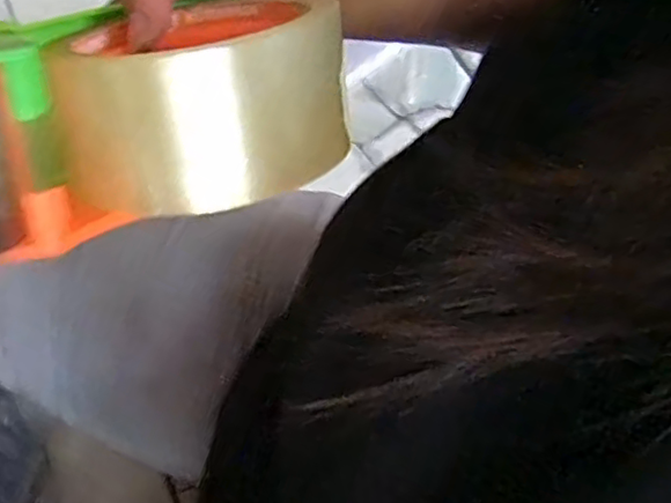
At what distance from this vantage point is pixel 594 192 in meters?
0.35

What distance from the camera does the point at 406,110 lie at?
693 mm

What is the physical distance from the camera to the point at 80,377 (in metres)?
0.44

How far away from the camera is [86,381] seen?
1.445 ft

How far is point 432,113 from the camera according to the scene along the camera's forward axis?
698mm

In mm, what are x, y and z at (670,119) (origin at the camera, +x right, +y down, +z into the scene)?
(137, -60, 330)

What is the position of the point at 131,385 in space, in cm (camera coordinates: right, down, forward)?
(-13.2, 8.2, 44.0)

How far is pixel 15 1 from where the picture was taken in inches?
27.60

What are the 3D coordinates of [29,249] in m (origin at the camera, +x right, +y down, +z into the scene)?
(-0.085, -0.001, 0.182)

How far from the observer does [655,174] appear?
338 mm

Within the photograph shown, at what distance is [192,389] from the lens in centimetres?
44.2

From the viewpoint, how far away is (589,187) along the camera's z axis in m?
0.35
